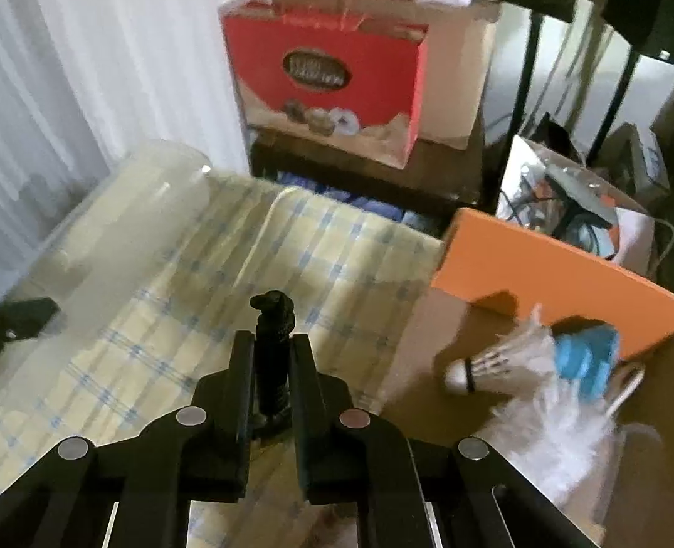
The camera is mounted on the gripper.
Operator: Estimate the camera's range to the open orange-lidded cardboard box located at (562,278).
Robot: 24.5 cm
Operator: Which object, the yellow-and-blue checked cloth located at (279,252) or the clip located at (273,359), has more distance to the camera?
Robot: the yellow-and-blue checked cloth
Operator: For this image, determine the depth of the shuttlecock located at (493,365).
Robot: 23.6 cm
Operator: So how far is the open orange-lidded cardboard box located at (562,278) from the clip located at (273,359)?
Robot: 22.1 cm
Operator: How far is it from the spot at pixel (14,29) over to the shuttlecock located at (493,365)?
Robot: 52.1 cm
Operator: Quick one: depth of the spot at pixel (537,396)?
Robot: 19.5 cm
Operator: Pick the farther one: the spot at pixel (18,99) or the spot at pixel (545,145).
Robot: the spot at pixel (545,145)
